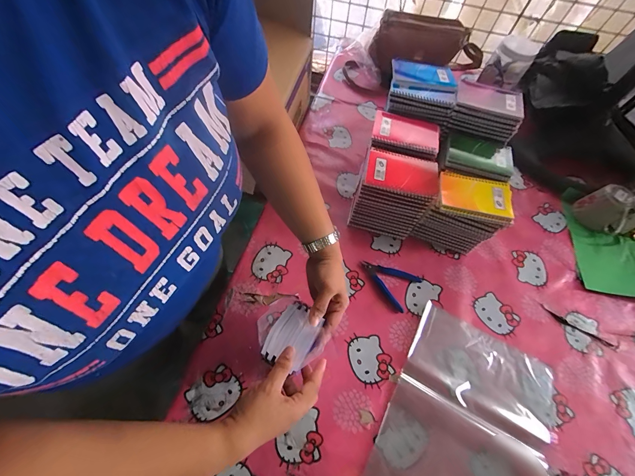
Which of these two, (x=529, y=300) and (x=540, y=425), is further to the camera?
(x=529, y=300)

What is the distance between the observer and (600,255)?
659 mm

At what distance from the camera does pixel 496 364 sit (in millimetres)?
543

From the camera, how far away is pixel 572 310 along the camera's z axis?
1.966 ft

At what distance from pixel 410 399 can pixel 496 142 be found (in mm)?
547

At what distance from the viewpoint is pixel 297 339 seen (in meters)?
0.42

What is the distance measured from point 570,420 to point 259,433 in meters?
0.54

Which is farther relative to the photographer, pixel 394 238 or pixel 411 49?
pixel 411 49

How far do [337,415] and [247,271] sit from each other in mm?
304

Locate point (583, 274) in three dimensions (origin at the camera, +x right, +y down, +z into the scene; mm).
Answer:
(568, 79, 631)

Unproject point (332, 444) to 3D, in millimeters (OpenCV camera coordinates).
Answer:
(23, 327, 468)

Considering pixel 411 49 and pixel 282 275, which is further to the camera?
pixel 411 49

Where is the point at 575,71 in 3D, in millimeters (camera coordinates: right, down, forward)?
(662, -429, 760)

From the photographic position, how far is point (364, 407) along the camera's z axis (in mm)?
495

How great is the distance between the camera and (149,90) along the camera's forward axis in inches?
7.60

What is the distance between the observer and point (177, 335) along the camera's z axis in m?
0.76

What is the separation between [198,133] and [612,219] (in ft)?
2.91

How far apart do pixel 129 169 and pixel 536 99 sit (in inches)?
40.42

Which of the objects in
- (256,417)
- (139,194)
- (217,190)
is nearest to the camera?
(139,194)

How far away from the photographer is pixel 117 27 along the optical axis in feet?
0.55

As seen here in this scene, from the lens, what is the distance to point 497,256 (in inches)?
25.59

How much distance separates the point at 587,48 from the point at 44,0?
1184mm

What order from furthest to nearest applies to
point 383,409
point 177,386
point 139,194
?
point 177,386 → point 383,409 → point 139,194
